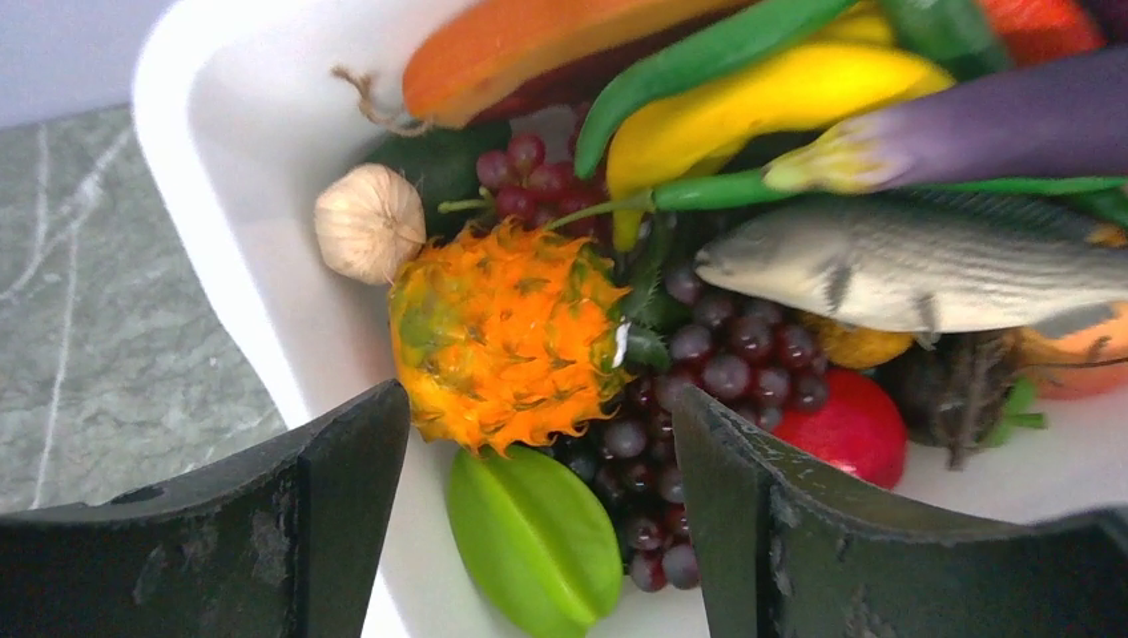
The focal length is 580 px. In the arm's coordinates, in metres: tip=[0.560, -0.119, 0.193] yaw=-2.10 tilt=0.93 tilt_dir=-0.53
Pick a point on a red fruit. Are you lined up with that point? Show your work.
Red fruit: at (851, 435)
Where the gripper would land, going straight down: (547, 376)
Offset right in the picture ≈ 0.135 m
Offset up in the picture ≈ -0.027 m
Picture right, in the arm's axes = (cos(yaw), sin(yaw)) = (cos(-2.10), sin(-2.10)) = (-0.505, -0.863)
Picture up, in the arm's axes = (-sin(yaw), cos(yaw)) = (0.863, -0.505)
Move = offset right × picture right + offset up × picture up = 0.135 × (-0.505, -0.863) + (-0.027) × (0.863, -0.505) = (-0.091, -0.103) m
New position = tip + move = (0.560, -0.119) + (-0.091, -0.103) = (0.469, -0.222) m
Length of the move = √((-0.091)² + (-0.103)²) = 0.137 m
Lined up (within 0.02 m)? 0.137 ≥ 0.02, so no
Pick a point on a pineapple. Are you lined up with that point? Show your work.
Pineapple: at (503, 299)
Where the gripper would land, going straight down: (547, 376)
Offset right in the picture ≈ -0.017 m
Offset up in the picture ≈ 0.029 m
Picture right, in the arm's axes = (cos(yaw), sin(yaw)) = (cos(-2.10), sin(-2.10)) = (-0.505, -0.863)
Picture up, in the arm's axes = (-sin(yaw), cos(yaw)) = (0.863, -0.505)
Move = offset right × picture right + offset up × picture up = -0.017 × (-0.505, -0.863) + 0.029 × (0.863, -0.505) = (0.034, 0.000) m
New position = tip + move = (0.560, -0.119) + (0.034, 0.000) = (0.594, -0.119) m
Length of the move = √(0.034² + 0.000²) = 0.034 m
Lined up (within 0.02 m)? 0.034 ≥ 0.02, so no
